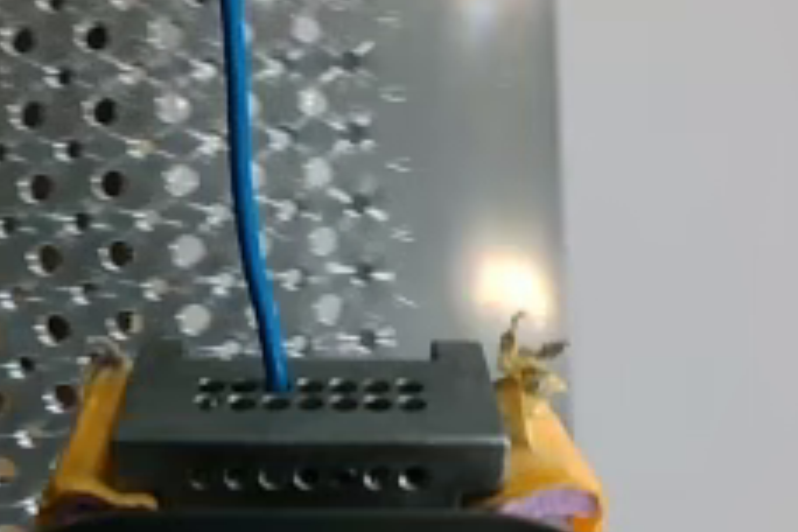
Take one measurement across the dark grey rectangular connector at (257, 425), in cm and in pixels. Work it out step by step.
Actual size ≈ 4.4 cm
Endpoints: (117, 425), (502, 425)
Apparent size = 502 − 117 = 385 px
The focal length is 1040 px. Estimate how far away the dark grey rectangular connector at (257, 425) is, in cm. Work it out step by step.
Distance from the camera = focal length × actual size ÷ apparent size = 1040 × 4.4 ÷ 385 = 11.9 cm
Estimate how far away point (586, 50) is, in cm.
31.6
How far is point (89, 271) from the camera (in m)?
0.299
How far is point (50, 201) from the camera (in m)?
0.296
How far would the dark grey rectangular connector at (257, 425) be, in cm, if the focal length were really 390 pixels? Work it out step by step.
Distance from the camera = focal length × actual size ÷ apparent size = 390 × 4.4 ÷ 385 = 4.5 cm
